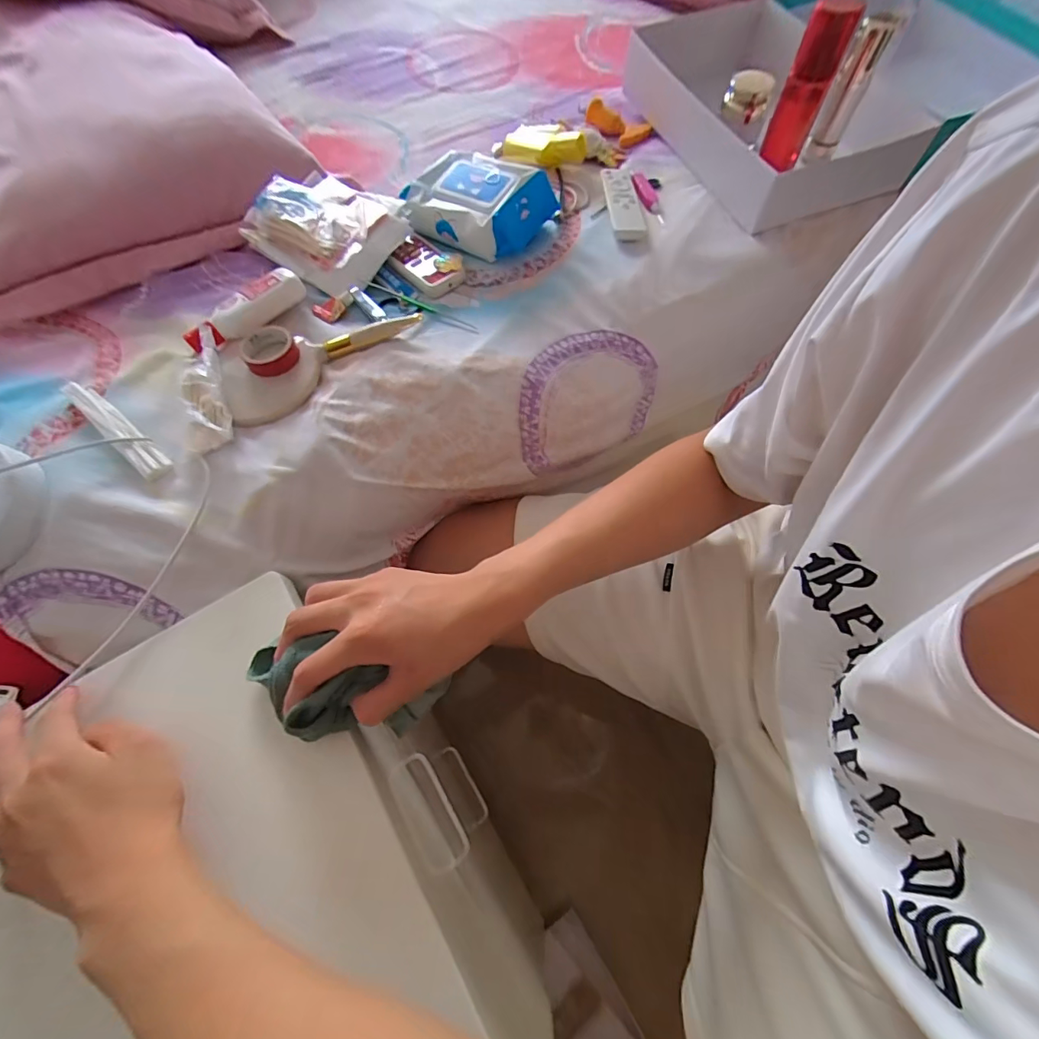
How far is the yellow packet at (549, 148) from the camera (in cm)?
59.8
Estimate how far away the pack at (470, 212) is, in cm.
53.8
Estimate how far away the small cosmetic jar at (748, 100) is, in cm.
57.9
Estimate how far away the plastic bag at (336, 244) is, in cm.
53.6
